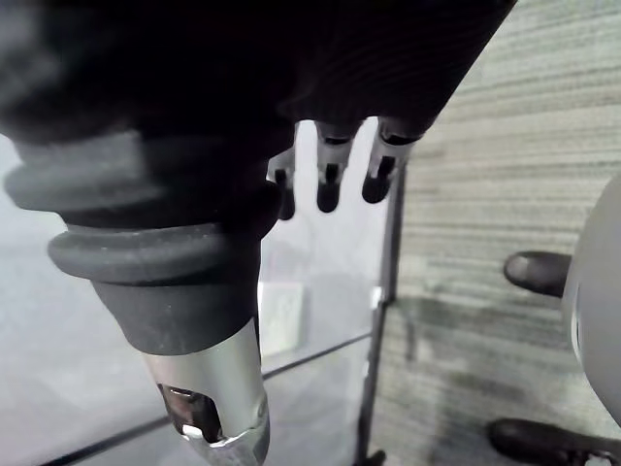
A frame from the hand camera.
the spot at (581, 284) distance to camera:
19cm
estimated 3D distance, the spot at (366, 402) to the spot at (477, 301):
32cm
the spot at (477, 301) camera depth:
55cm
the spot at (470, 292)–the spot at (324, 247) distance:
31cm
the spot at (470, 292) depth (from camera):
56cm
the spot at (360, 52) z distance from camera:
6cm
